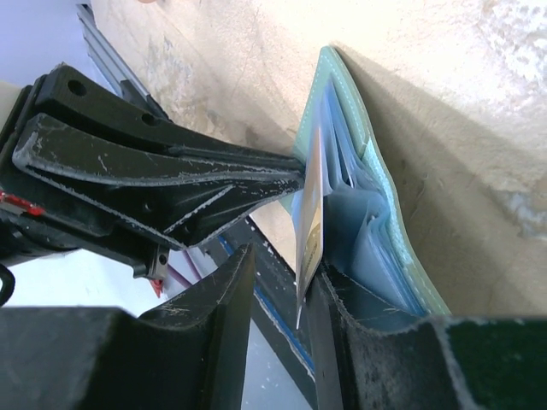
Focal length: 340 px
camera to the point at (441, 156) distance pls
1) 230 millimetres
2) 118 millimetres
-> 2) 118 millimetres
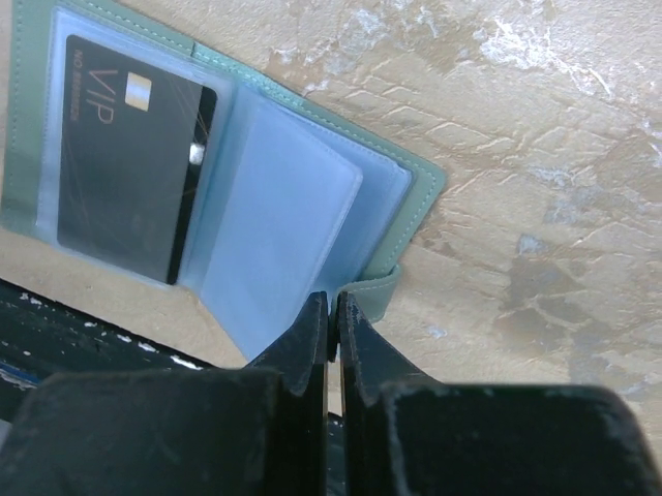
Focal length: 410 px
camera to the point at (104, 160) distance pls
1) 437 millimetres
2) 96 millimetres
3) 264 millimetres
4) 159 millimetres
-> 4) 159 millimetres
